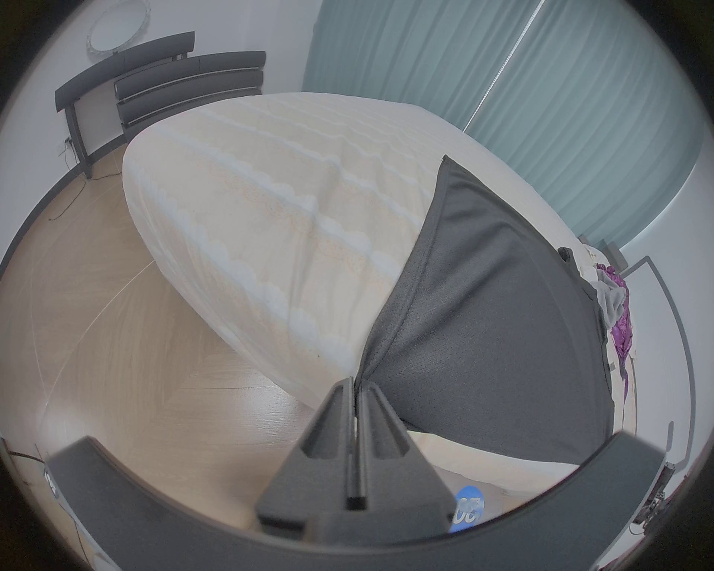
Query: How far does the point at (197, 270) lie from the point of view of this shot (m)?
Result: Approximately 0.135 metres.
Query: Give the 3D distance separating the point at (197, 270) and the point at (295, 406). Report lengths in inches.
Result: Approximately 16.6 inches.
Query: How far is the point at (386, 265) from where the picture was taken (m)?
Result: Approximately 0.147 metres.
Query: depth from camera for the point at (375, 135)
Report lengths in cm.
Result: Approximately 29.8 centimetres.
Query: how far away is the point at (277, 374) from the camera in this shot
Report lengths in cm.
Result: Approximately 18.8 centimetres.
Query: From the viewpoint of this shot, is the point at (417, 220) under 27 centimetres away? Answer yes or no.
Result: Yes.
